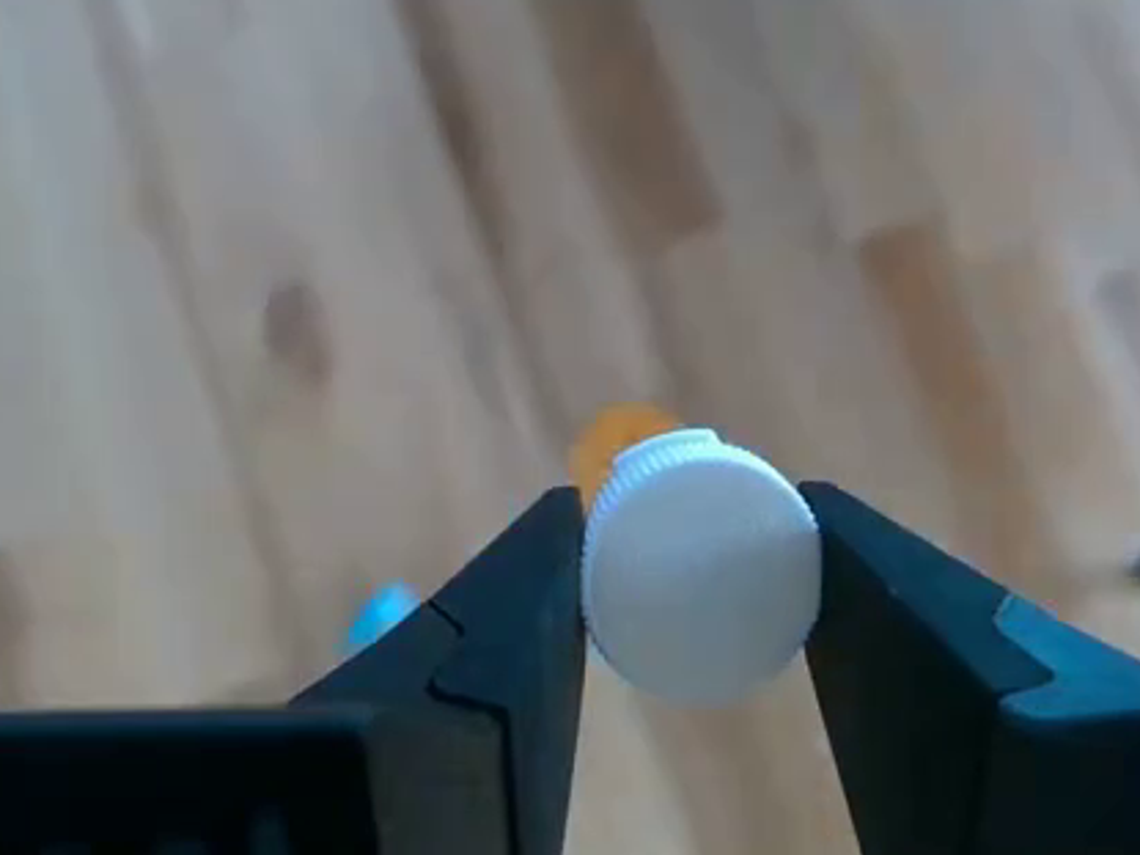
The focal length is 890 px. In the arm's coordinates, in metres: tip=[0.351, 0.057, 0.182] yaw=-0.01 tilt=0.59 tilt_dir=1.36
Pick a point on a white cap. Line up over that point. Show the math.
White cap: at (701, 542)
Where the gripper would land: (701, 521)
Gap right in the image ~ -0.004 m
Gap up in the image ~ -0.003 m
Image right, in the arm's axes = (cos(yaw), sin(yaw)) = (cos(-0.01), sin(-0.01)) = (1.000, -0.010)
Image up, in the arm's axes = (-sin(yaw), cos(yaw)) = (0.010, 1.000)
Move = gap right * image right + gap up * image up = -0.004 * (1.000, -0.010) + (-0.003) * (0.010, 1.000) = (-0.004, -0.003) m
Goal = tip + move = (0.351, 0.057) + (-0.004, -0.003) = (0.347, 0.054) m
Distance to move = sqrt((-0.004)**2 + (-0.003)**2) = 0.005 m
Lined up before moving (within 0.02 m)? 0.005 < 0.02, so yes
